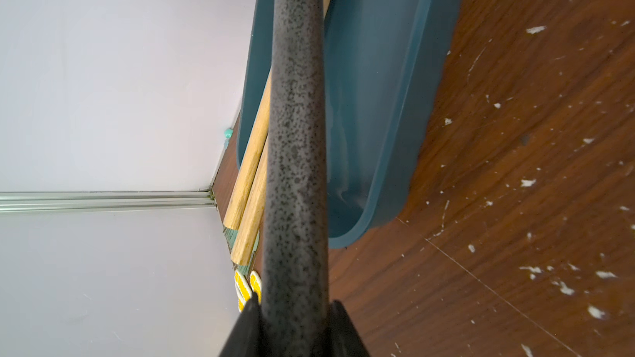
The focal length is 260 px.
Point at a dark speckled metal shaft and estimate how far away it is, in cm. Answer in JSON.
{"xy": [284, 316], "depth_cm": 7.0}
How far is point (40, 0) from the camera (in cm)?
34.7
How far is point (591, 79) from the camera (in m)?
0.14
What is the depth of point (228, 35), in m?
0.48
